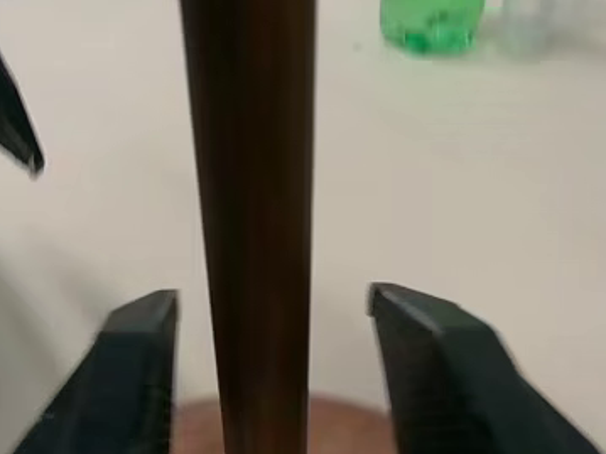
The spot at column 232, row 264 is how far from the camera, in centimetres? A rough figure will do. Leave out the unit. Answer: 7
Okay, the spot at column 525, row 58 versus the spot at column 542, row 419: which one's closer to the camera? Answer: spot at column 542, row 419
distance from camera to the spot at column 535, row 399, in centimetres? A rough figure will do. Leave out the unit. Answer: 7
